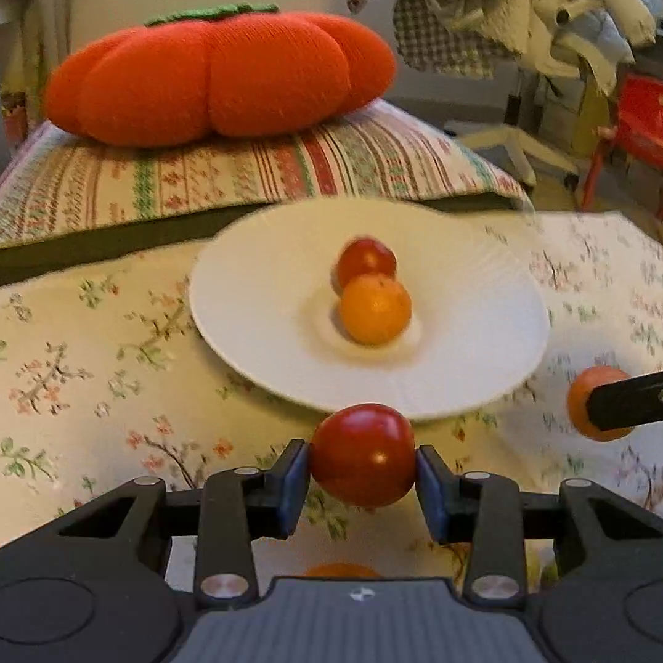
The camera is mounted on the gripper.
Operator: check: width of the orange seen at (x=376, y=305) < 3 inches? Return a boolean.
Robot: true
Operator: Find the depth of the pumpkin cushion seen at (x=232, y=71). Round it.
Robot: 12 inches
